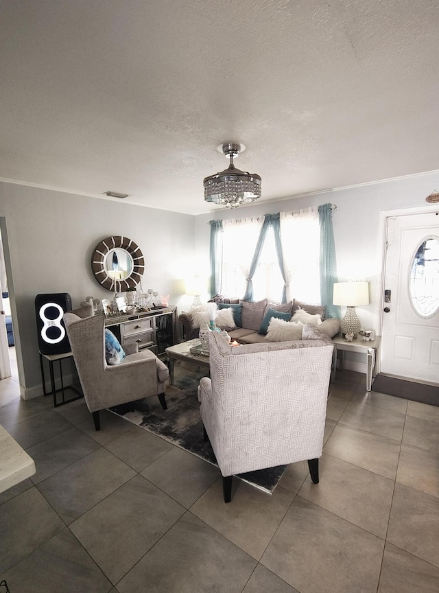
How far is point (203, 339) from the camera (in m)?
3.49
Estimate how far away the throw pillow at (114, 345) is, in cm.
288.3
